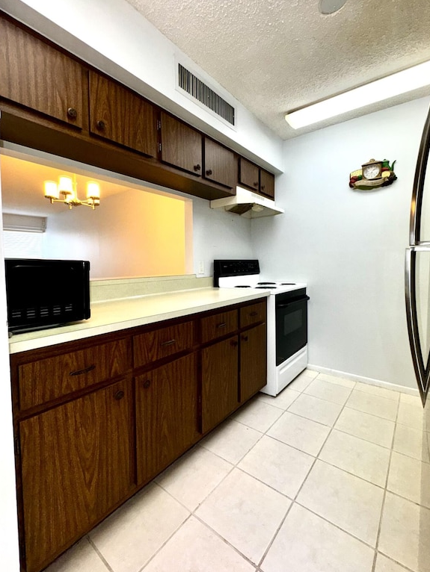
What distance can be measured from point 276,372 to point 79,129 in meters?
2.11

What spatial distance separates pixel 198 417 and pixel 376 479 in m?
1.00

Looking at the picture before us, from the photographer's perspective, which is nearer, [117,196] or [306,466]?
[306,466]

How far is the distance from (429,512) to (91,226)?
533cm

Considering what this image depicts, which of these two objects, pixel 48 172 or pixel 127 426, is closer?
pixel 127 426

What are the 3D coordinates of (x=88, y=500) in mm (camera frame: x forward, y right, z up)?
(1011, -488, -829)

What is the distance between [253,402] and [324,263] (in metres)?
1.49

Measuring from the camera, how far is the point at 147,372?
118cm

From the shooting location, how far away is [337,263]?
240 cm

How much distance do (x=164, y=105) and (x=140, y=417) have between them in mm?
1721

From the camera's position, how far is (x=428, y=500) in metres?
1.03

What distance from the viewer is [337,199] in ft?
7.70

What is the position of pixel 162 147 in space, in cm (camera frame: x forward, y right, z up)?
(148, -32, 85)

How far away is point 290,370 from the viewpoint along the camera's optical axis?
233 cm

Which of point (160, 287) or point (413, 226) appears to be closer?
point (413, 226)

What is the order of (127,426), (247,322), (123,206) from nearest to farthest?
(127,426)
(247,322)
(123,206)

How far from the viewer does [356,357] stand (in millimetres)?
2380

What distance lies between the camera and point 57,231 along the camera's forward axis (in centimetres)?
561

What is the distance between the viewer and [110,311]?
130cm

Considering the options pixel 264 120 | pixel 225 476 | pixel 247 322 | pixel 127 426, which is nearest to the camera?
pixel 127 426

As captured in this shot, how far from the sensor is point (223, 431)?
175 cm

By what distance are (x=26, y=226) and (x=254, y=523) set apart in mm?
6901

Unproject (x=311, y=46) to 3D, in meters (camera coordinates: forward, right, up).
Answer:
(1.46, 0.60, 1.49)
